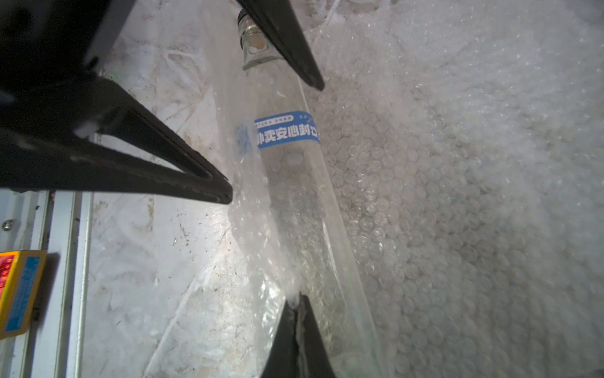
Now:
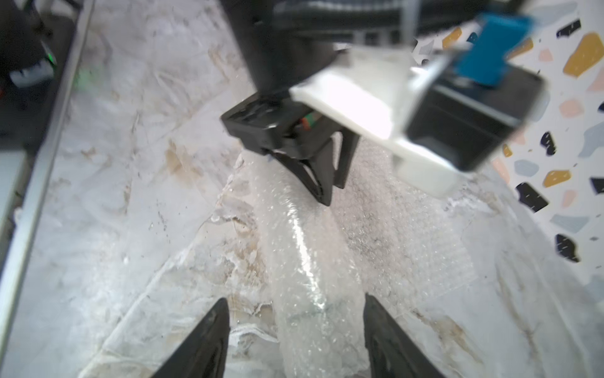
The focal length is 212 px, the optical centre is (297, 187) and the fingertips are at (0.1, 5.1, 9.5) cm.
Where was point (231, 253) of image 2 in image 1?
[259, 269]
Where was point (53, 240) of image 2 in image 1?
[100, 263]
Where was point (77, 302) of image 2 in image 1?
[122, 326]
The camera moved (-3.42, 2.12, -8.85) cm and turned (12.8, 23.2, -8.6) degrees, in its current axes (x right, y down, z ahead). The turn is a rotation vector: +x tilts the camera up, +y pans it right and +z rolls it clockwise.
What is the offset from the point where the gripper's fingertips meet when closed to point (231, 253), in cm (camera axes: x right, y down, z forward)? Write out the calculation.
Same point in image 1: (259, 269)
Lens distortion: small
With the camera's turn undone = (259, 269) rotated by (-12.8, -23.2, 8.6) degrees = (122, 338)
Disparity in x = 122 - 231 = -109 px
Pixels from centre = 122 - 297 = -175 px
Depth = (focal length * move right - pixels from centre * move ahead) / disparity = (212 * (-3.42) - (-175) * (-8.85)) / (-109) = (-725.04 - 1548.75) / (-109) = -2273.79 / (-109) = 20.9 cm
Right of the camera: about -6.5 cm
Down from the camera: about 6.1 cm
From the fingertips = (right, down, depth) - fingertips = (-6.5, 6.1, 20.9) - (0.1, 5.1, 9.5) = (-6.6, 1.0, 11.4) cm
Between the fingers? no
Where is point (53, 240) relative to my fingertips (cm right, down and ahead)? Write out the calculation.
Same point in image 1: (100, 263)
Lens distortion: small
With the camera's turn undone = (100, 263) rotated by (-12.8, -23.2, 8.6) degrees = (-294, 350)
Disparity in x = -294 - 53 = -347 px
Pixels from centre = -294 - 297 = -591 px
Depth = (focal length * move right - pixels from centre * move ahead) / disparity = (212 * (-3.42) - (-591) * (-8.85)) / (-347) = (-725.04 - 5230.35) / (-347) = -5955.39 / (-347) = 17.2 cm
Right of the camera: about -19.9 cm
Down from the camera: about 4.0 cm
From the fingertips = (right, down, depth) - fingertips = (-19.9, 4.0, 17.2) - (0.1, 5.1, 9.5) = (-20.0, -1.1, 7.7) cm
Between the fingers? no
